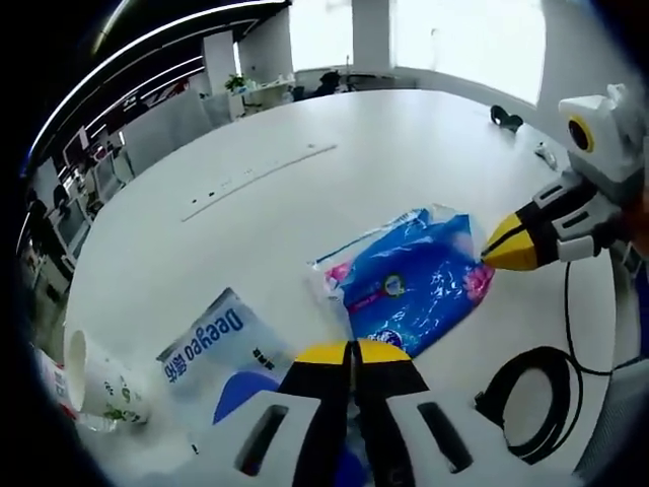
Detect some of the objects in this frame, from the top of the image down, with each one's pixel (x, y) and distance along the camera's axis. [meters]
green potted plant: [235, 81]; 2.112 m
office chair: [298, 92]; 1.877 m
blue plastic package: [405, 283]; 0.152 m
white plastic package: [228, 339]; 0.130 m

